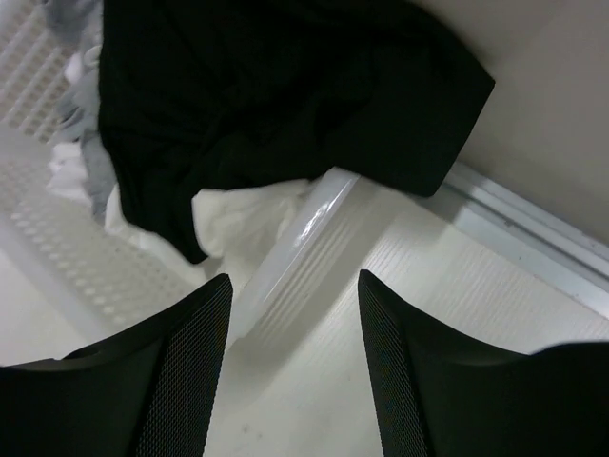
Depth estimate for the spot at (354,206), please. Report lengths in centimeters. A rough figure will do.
31 centimeters

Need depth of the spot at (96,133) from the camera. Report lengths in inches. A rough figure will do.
12 inches

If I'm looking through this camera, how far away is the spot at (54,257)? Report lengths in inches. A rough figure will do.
10 inches

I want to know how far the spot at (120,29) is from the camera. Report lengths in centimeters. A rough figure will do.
26 centimeters

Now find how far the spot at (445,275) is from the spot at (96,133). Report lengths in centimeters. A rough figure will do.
31 centimeters

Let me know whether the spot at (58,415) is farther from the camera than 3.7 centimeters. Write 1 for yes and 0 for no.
1

